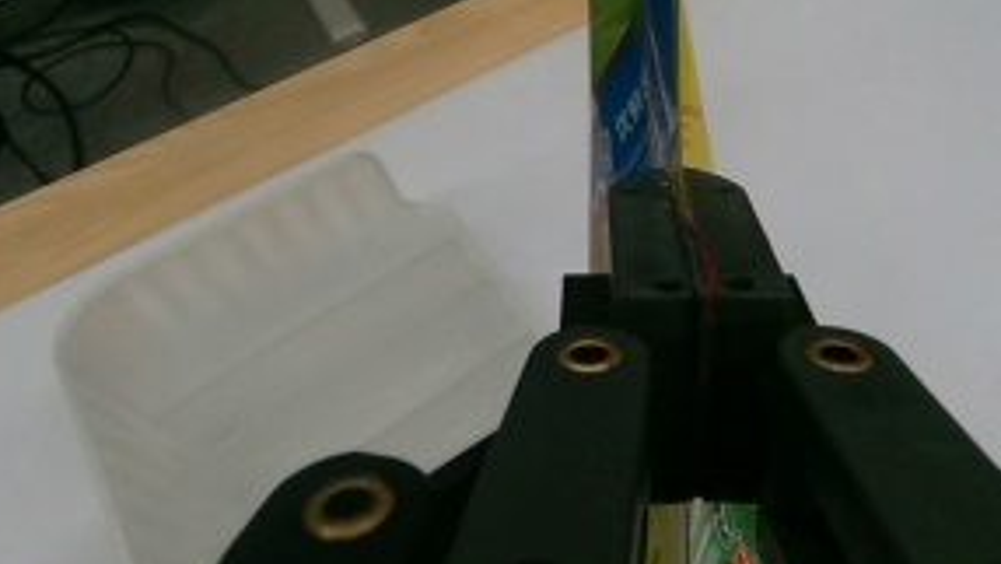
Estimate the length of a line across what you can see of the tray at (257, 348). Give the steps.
Physical size ≈ 17.3 cm
Edge pixels: (95, 476), (480, 254)
Apparent size = √((480 − 95)² + (476 − 254)²) = 444 px
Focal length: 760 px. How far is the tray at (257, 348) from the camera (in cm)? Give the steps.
Distance from the camera = focal length × physical size / apparent size = 760 × 17.3 / 444 = 29.6 cm
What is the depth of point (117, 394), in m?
0.267
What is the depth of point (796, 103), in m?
0.426
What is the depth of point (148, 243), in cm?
37.9
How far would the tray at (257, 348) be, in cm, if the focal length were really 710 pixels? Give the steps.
Distance from the camera = focal length × physical size / apparent size = 710 × 17.3 / 444 = 27.7 cm
